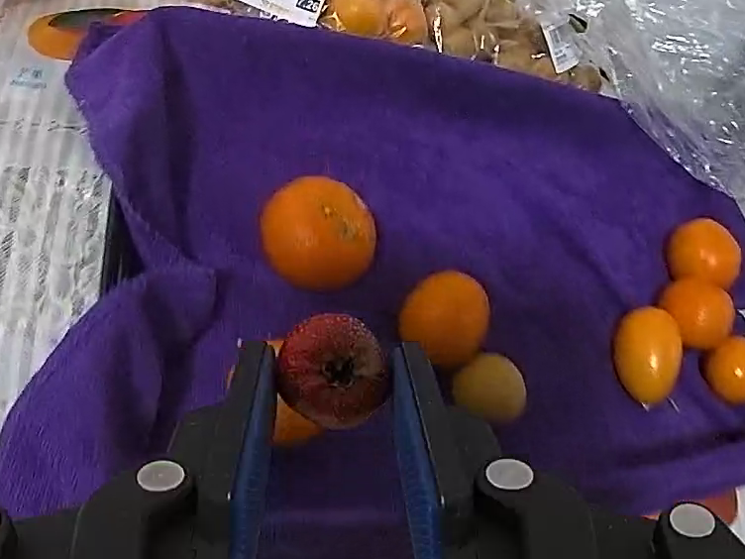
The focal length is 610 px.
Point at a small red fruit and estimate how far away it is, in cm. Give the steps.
Pixel: (332, 377)
Edges: (295, 328), (369, 415)
Span in pixels = sqrt((369 - 295)^2 + (415 - 328)^2) = 114 px
True span ≈ 2.2 cm
Depth = focal length * true span / span in pixels = 610 * 2.2 / 114 = 11.8 cm
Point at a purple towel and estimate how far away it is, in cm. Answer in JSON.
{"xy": [514, 180], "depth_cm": 29.6}
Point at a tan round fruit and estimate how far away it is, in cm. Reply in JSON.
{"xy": [486, 386], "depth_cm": 19.7}
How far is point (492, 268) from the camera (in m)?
0.257
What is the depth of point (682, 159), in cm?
31.4
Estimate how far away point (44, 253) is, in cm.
20.3
